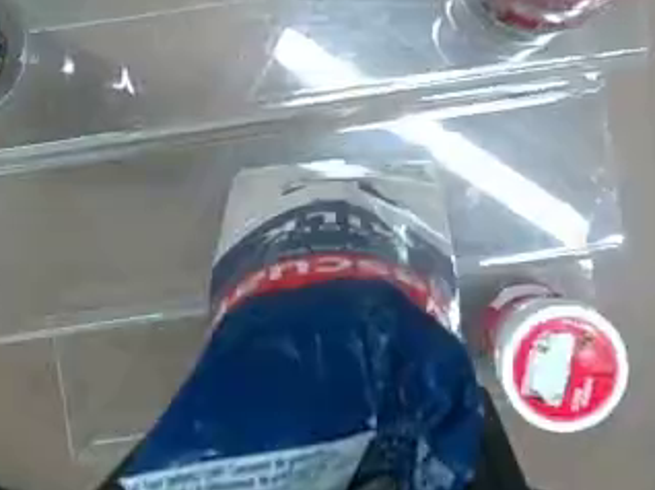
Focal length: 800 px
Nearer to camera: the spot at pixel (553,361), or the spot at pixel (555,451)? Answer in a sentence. The spot at pixel (553,361) sits closer.
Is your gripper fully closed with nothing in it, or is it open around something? It is open around a blue packet rather than fully closed.
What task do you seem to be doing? Handling a packet over clear shelving
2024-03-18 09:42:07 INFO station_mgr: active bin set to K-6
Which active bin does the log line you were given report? The log line reports the active bin as K-6.
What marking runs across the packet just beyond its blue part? A curved red band with pale lettering runs across it.
